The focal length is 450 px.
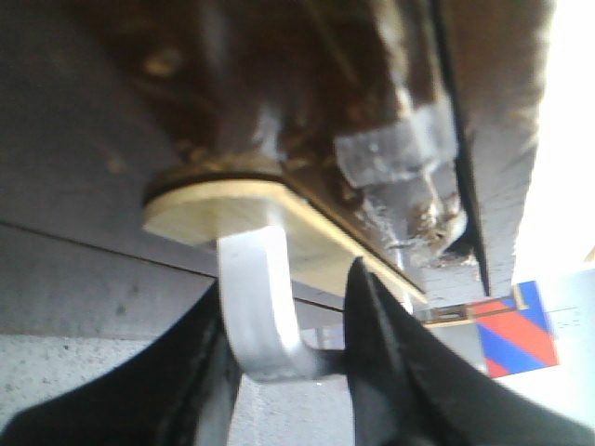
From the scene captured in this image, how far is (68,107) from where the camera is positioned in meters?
0.056

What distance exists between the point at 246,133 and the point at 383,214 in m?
0.054

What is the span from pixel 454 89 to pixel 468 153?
0.080 feet

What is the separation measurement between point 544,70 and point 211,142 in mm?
48

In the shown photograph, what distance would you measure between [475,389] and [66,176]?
0.070 meters

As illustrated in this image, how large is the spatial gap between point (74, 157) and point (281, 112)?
0.031 meters

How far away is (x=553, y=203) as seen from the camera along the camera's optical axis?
0.122 meters

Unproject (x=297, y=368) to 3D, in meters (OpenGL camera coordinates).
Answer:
(0.000, -0.032, -0.089)

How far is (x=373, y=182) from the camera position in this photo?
9.1 cm

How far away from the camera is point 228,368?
91mm

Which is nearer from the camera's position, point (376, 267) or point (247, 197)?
point (247, 197)

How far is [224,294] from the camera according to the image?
88mm

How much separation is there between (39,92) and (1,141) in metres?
0.013

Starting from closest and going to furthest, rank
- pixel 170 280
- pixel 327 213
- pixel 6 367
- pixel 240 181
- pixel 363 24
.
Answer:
pixel 363 24
pixel 240 181
pixel 327 213
pixel 170 280
pixel 6 367

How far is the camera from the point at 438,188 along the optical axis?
100mm

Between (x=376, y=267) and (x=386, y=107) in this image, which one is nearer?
(x=386, y=107)

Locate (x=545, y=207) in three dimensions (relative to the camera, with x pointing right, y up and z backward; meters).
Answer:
(0.067, -0.001, -0.125)

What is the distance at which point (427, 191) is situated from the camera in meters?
0.102

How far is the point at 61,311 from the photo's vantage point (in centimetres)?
15.4

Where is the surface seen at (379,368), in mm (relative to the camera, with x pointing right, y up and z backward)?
(15, -31, -85)

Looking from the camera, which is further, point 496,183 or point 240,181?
point 496,183

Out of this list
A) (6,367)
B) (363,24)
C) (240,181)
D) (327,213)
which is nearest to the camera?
(363,24)

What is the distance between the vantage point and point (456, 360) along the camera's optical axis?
0.251 feet
